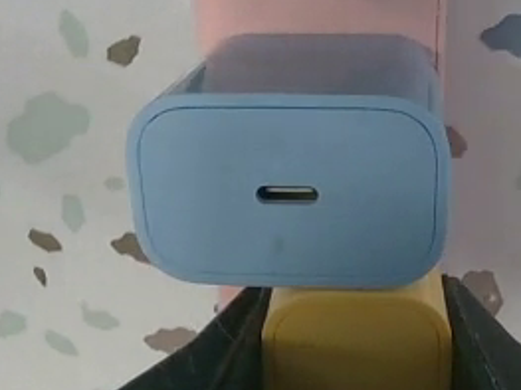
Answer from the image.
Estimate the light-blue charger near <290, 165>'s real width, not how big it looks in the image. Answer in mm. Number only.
42

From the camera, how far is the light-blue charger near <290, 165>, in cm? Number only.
10.0

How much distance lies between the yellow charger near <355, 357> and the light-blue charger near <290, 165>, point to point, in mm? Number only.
31

